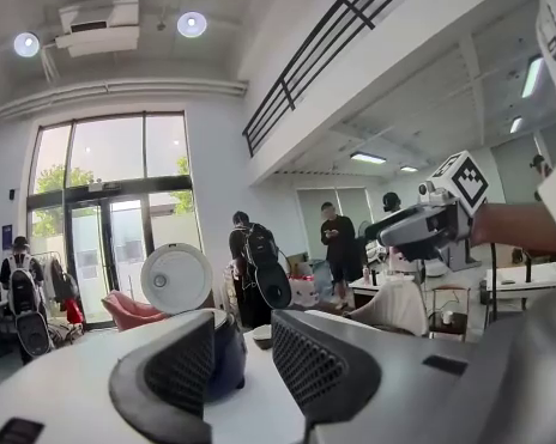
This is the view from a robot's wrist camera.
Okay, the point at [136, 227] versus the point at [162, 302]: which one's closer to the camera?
The point at [162, 302].

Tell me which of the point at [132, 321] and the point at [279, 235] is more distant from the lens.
The point at [279, 235].

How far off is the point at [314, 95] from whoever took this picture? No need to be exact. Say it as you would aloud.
One hundred ninety-seven centimetres.

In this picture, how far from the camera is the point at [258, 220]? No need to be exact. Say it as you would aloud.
Three hundred sixty-four centimetres.

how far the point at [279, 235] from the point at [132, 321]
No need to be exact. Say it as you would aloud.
Three hundred five centimetres.

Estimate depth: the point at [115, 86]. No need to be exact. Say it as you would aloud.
Two hundred sixteen centimetres.

